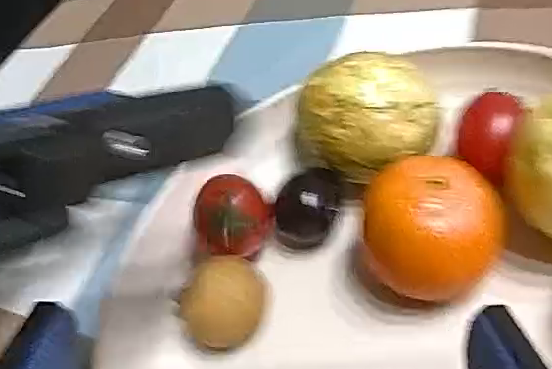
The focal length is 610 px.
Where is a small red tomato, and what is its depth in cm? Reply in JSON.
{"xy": [229, 206], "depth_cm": 19.3}
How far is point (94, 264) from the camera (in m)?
0.25
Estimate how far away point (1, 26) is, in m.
0.66
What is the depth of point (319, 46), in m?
0.31
